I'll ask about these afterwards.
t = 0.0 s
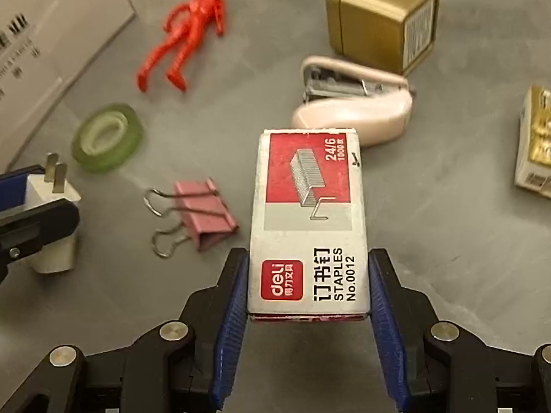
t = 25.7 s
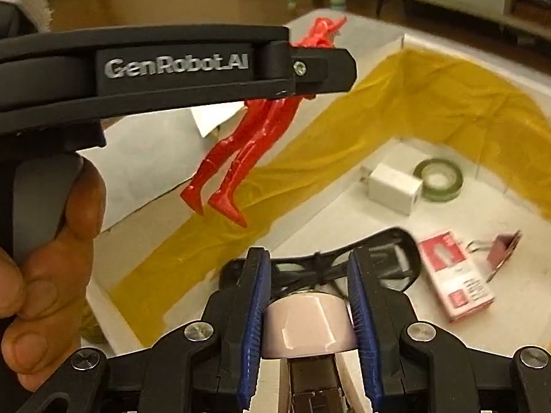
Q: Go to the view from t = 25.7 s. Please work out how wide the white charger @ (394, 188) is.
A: Somewhere near 3.2 cm.
